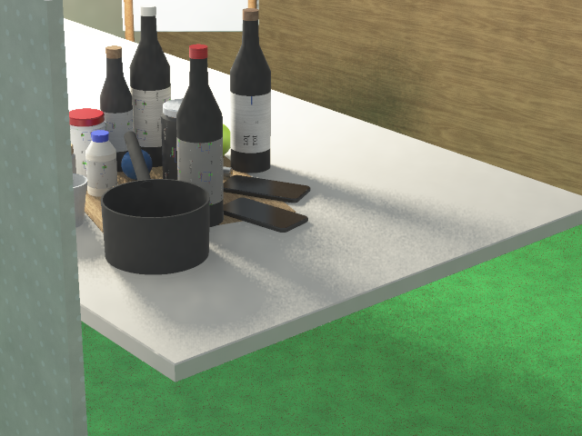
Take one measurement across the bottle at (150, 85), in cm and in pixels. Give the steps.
Real size ≈ 7.4 cm
Edges: (130, 85), (170, 85)
Size in the image = 170 - 130 = 40 px
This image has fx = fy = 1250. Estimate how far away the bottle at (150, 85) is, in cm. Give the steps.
Distance from the camera = focal length × real size / size in the image = 1250 × 7.4 / 40 = 231.2 cm
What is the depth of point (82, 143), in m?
2.25
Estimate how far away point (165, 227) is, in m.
1.88
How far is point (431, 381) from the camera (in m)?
3.25
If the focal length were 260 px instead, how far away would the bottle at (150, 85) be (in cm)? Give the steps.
Distance from the camera = focal length × real size / size in the image = 260 × 7.4 / 40 = 48.1 cm
